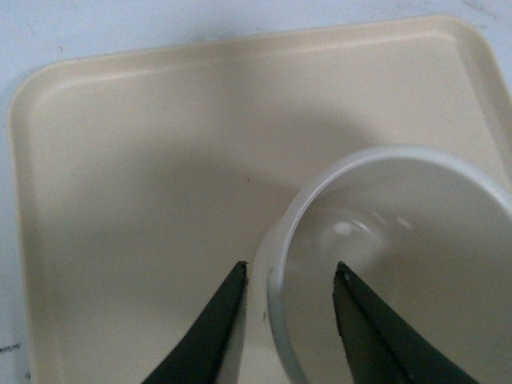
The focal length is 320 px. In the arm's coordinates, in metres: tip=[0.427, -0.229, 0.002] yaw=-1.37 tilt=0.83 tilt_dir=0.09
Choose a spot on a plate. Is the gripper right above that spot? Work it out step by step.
Plate: pixel (143, 160)
Where the gripper would land: (283, 263)
Gap right in the image ~ -0.063 m
Gap up in the image ~ 0.062 m
Image right, in the arm's axes = (cos(yaw), sin(yaw)) = (cos(-1.37), sin(-1.37)) = (0.199, -0.980)
Image up, in the arm's axes = (-sin(yaw), cos(yaw)) = (0.980, 0.199)
Move = gap right * image right + gap up * image up = -0.063 * (0.199, -0.980) + 0.062 * (0.980, 0.199) = (0.048, 0.074) m
New position = tip + move = (0.427, -0.229) + (0.048, 0.074) = (0.475, -0.155) m
Length of the move = sqrt(0.048**2 + 0.074**2) = 0.088 m
Lined up (within 0.02 m)? 0.088 >= 0.02, so no
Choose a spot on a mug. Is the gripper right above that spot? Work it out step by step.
Mug: pixel (401, 239)
Where the gripper would land: (283, 263)
Gap right in the image ~ 0.075 m
Gap up in the image ~ 0.019 m
Image right, in the arm's axes = (cos(yaw), sin(yaw)) = (cos(-1.37), sin(-1.37)) = (0.199, -0.980)
Image up, in the arm's axes = (-sin(yaw), cos(yaw)) = (0.980, 0.199)
Move = gap right * image right + gap up * image up = 0.075 * (0.199, -0.980) + 0.019 * (0.980, 0.199) = (0.034, -0.070) m
New position = tip + move = (0.427, -0.229) + (0.034, -0.070) = (0.461, -0.299) m
Length of the move = sqrt(0.034**2 + (-0.070)**2) = 0.078 m
Lined up (within 0.02 m)? 0.078 >= 0.02, so no
